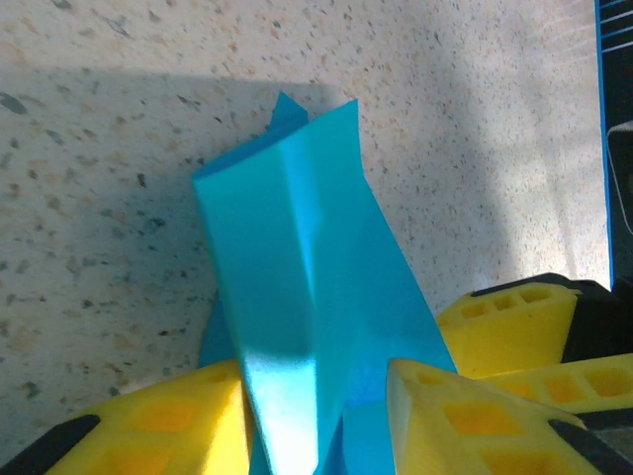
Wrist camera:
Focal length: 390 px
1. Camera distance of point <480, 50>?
23.6 cm.
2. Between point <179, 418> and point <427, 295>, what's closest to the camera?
Point <179, 418>.
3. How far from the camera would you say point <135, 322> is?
9.7 cm.
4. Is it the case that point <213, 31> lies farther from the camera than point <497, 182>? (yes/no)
No.
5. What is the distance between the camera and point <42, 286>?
8.4 cm.
